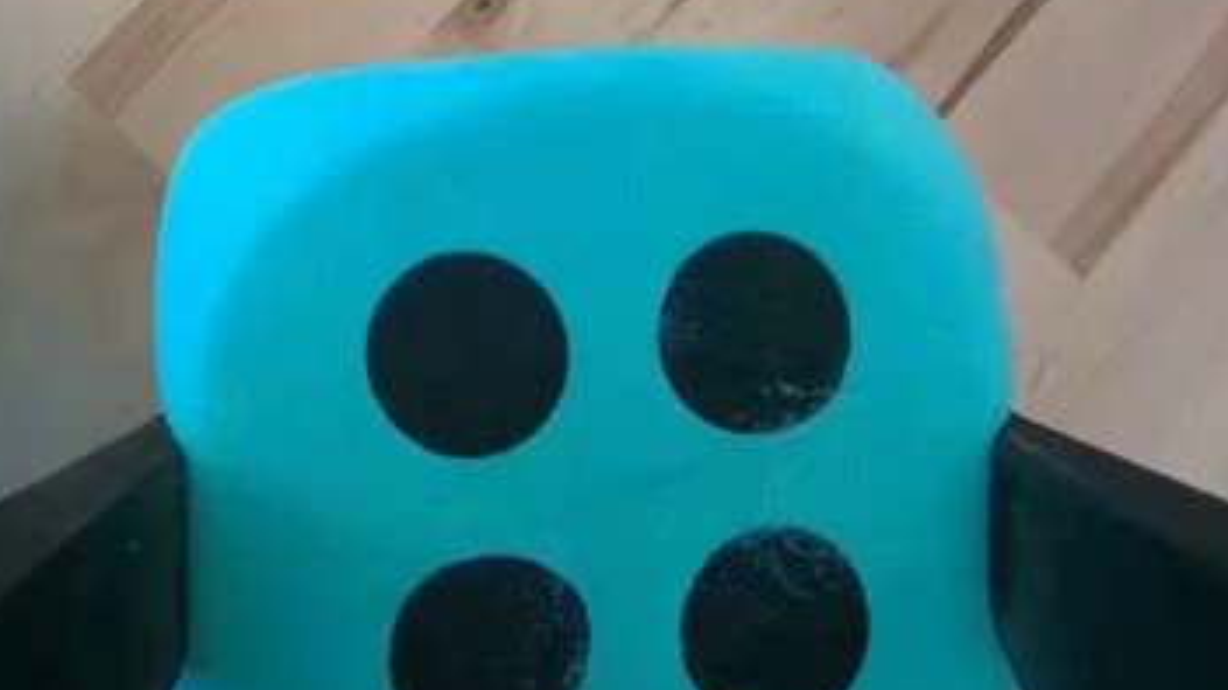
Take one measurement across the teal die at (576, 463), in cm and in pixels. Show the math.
Physical span ≈ 6.9 cm
Opposite edges: (191, 467), (989, 459)
Apparent span = √((989 − 191)² + (467 − 459)²) = 798 px
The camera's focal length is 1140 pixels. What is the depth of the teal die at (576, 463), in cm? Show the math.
Distance from the camera = focal length × physical span / apparent span = 1140 × 6.9 / 798 = 9.9 cm
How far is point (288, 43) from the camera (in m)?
0.22
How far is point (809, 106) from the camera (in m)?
0.10
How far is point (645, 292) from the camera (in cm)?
9.7
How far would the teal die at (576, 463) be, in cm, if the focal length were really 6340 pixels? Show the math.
Distance from the camera = focal length × physical span / apparent span = 6340 × 6.9 / 798 = 54.8 cm
